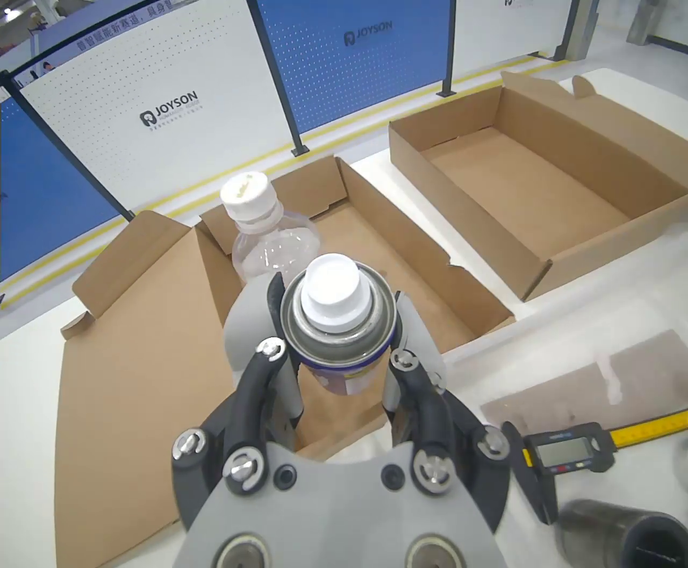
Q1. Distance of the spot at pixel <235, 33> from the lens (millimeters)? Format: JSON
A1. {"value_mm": 1501}

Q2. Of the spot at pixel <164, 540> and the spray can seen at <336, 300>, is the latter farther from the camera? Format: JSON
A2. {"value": false}

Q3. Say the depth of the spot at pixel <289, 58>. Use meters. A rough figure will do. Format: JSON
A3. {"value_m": 1.71}

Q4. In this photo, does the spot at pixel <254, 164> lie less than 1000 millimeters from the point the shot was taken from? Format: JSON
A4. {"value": false}

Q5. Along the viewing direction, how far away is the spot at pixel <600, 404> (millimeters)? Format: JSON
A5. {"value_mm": 207}

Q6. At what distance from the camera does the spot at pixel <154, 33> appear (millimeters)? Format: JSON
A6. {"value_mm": 1347}

